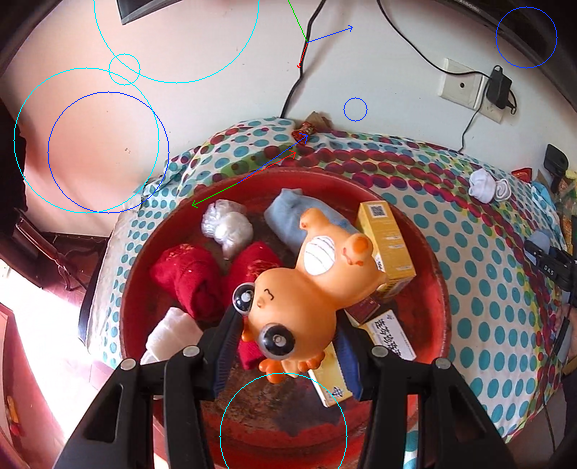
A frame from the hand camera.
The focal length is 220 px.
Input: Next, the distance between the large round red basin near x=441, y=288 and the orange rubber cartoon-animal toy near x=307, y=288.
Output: About 5.9 inches.
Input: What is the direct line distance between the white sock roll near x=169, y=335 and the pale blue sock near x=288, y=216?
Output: About 6.2 inches.
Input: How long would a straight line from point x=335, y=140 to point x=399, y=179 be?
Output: About 5.3 inches.
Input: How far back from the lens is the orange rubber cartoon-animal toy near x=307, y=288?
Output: About 4.0 inches.
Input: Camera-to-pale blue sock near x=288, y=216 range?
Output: About 8.6 inches.
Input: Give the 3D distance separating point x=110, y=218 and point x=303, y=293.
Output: About 41.2 inches.
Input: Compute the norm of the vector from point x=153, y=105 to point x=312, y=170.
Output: About 15.7 inches.
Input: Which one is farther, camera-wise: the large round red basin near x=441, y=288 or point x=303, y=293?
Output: The large round red basin near x=441, y=288.
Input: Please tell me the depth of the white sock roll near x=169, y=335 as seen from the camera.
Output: About 6.1 inches.
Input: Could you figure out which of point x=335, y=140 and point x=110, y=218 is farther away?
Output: Point x=110, y=218.
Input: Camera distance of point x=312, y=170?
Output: About 9.9 inches.
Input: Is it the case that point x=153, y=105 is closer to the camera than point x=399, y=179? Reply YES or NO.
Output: NO.
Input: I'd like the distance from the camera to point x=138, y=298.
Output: About 7.7 inches.
